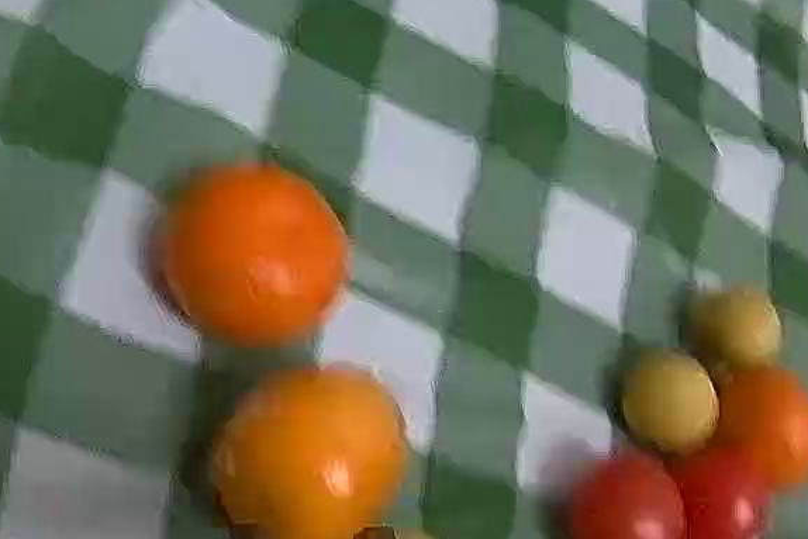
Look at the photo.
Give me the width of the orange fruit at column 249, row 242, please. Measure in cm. 4
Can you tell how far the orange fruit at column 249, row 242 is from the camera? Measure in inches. 8
